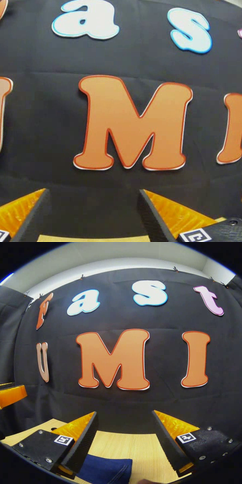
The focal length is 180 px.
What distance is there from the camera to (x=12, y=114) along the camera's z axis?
1.565 feet

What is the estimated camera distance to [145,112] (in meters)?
0.545

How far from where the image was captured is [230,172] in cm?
64.3

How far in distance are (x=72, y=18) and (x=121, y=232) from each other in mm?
956

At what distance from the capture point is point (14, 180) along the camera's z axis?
0.491 metres

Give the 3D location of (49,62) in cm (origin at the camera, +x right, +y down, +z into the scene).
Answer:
(-22.5, -21.5, 49.8)

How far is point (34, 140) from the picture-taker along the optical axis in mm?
495

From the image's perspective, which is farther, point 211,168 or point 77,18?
point 211,168

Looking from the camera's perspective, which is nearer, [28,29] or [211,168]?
[28,29]

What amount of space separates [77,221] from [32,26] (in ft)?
2.732

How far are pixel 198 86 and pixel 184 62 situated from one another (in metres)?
0.110

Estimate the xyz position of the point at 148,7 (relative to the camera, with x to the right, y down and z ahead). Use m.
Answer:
(0.130, -0.510, 0.564)

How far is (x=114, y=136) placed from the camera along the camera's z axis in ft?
1.746

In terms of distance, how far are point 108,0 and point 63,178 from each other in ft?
2.548

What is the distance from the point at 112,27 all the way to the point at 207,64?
15.47 inches

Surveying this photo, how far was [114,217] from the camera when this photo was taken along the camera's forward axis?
569mm

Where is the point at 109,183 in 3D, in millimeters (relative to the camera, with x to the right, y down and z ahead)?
(-33, 233, 547)

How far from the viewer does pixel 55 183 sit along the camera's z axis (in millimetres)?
516

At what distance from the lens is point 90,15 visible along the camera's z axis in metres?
0.528

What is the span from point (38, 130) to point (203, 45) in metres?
0.710

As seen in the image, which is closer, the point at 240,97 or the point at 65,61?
the point at 65,61
